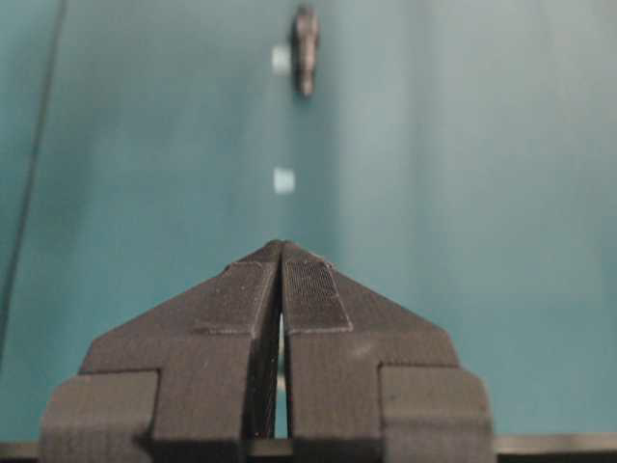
> Please report the distance between the lens and the teal table at (464, 193). Measure in inches. Just the number.
13.9
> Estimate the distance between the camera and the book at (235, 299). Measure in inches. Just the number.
Not in frame
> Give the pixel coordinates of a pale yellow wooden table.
No pale yellow wooden table in view
> Can you tell how far the surface at (541, 28) is from the camera (inches)? Just the number.
15.7
